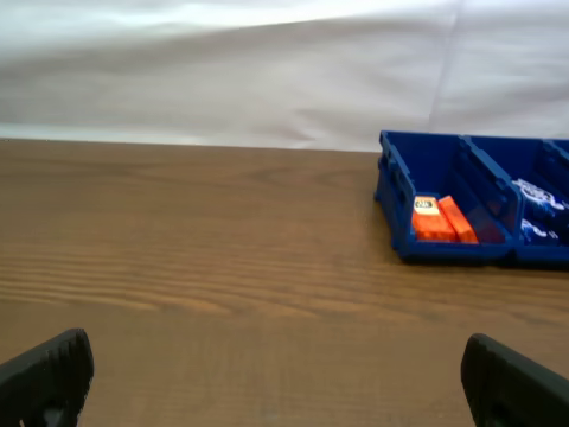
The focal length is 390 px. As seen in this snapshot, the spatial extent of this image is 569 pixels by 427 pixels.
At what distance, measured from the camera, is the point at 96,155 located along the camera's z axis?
0.56 meters

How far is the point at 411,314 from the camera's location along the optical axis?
0.33 meters

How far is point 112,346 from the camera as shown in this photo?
0.931ft

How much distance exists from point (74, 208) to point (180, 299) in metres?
0.21

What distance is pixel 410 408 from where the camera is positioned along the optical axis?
258 mm

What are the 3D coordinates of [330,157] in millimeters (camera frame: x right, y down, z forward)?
(69, -86, 594)

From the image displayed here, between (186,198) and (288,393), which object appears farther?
(186,198)

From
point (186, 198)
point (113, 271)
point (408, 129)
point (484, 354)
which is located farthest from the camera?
point (408, 129)

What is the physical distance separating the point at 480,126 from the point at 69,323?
573 mm

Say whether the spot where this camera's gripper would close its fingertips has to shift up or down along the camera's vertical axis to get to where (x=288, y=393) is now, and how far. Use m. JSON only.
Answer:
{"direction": "down", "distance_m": 0.087}

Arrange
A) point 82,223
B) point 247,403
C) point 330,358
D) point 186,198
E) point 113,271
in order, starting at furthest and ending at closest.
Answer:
1. point 186,198
2. point 82,223
3. point 113,271
4. point 330,358
5. point 247,403

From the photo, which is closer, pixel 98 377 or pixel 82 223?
pixel 98 377

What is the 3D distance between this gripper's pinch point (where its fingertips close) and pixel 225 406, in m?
0.18

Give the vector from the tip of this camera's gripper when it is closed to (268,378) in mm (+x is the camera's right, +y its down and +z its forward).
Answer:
(-8, 81, 174)

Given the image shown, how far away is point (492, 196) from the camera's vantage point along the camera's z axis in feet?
1.24

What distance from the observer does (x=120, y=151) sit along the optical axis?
57.5 centimetres

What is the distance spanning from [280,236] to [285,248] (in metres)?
0.02

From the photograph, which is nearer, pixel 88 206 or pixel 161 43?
pixel 88 206

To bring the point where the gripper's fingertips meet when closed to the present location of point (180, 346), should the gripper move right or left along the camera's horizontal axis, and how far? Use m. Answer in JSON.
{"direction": "left", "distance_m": 0.075}

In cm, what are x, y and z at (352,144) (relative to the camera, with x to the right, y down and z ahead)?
(10.2, -10.5, 58.6)

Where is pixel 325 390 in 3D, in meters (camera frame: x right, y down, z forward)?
(0.028, 0.122, 0.265)

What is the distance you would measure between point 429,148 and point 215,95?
0.30m

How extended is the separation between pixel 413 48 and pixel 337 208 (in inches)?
9.37

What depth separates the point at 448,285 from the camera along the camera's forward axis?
1.187ft

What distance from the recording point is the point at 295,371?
0.28 m

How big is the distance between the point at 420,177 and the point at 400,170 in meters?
0.12

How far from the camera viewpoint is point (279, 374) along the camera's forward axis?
10.79 inches
